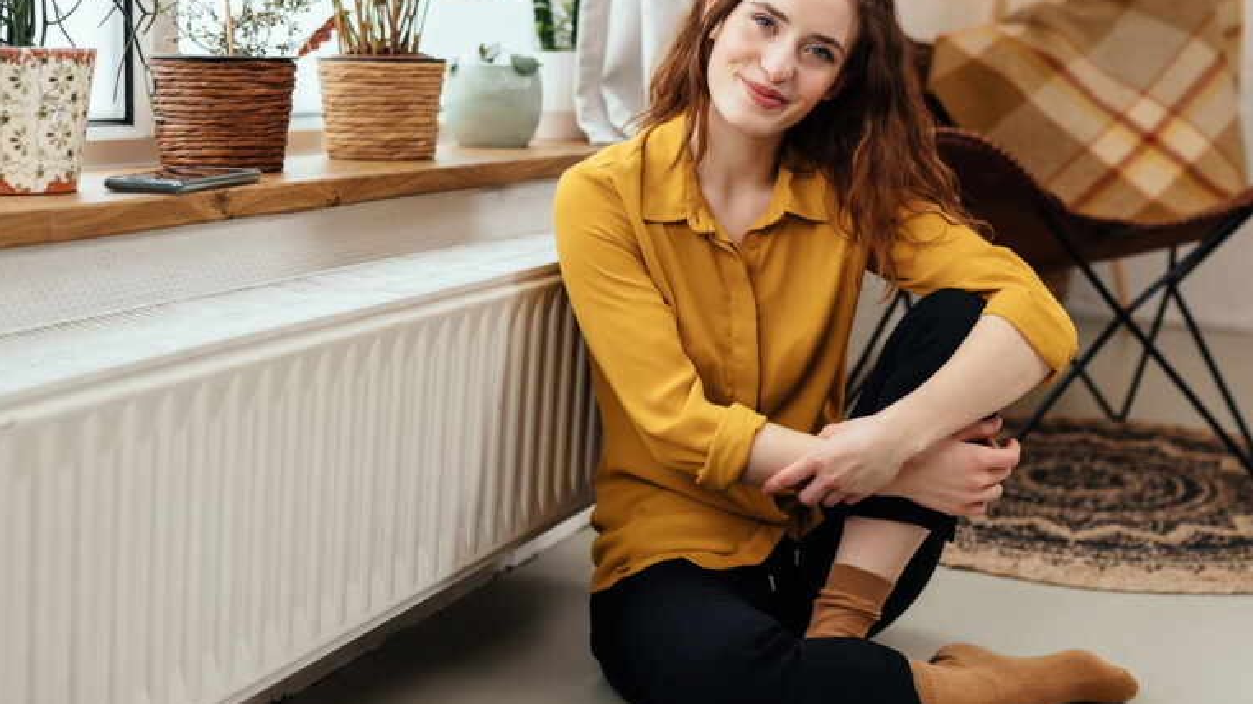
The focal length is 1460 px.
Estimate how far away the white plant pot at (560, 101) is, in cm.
239.5
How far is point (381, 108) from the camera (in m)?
1.842
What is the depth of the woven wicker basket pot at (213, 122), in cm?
154.9
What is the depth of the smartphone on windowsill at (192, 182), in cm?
143.0
